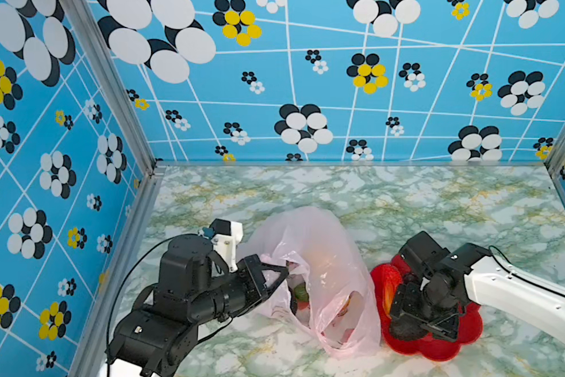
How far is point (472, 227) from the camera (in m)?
1.09
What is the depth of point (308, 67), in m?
1.04
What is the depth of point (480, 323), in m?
0.87
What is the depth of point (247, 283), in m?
0.62
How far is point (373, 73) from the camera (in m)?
1.05
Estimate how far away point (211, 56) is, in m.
1.01
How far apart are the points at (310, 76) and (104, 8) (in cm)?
47.6
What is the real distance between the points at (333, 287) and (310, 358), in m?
0.17
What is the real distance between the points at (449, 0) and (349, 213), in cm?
55.0
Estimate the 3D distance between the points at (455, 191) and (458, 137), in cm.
16.2
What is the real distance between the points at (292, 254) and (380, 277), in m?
0.26
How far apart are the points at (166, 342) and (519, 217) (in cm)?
93.5
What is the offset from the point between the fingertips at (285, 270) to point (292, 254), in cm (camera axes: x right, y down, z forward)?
0.5, -1.8, 6.8
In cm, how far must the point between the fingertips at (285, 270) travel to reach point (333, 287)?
15.4
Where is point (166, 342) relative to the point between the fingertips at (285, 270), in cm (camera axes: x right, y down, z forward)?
-11.8, 4.8, -22.1
